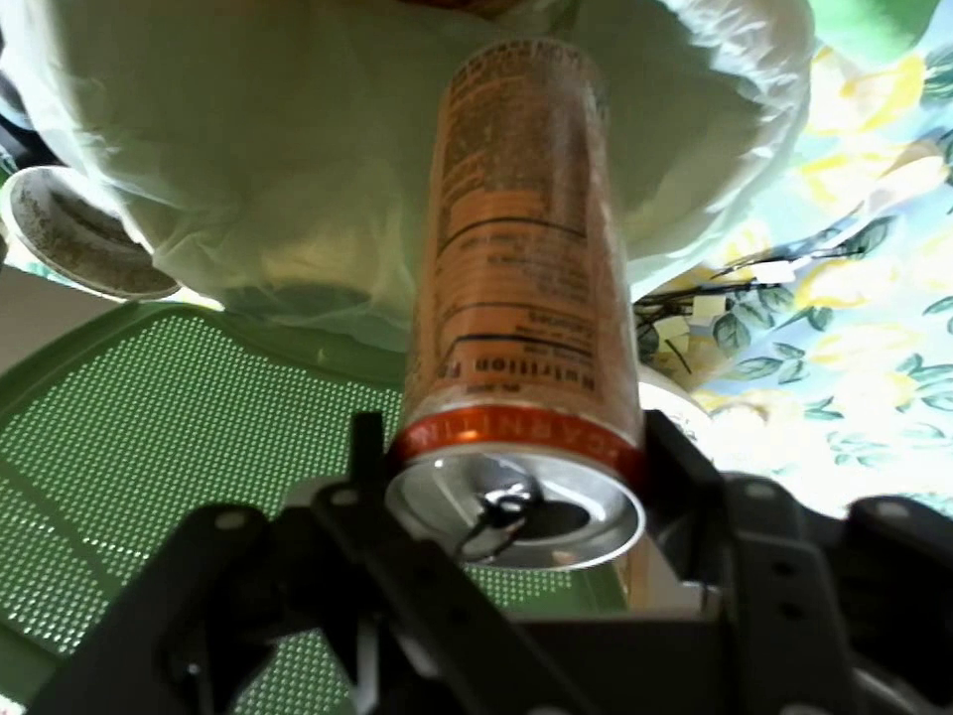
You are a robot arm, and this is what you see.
Hey, how wide's the can at x=521, y=259? 4.7 centimeters.
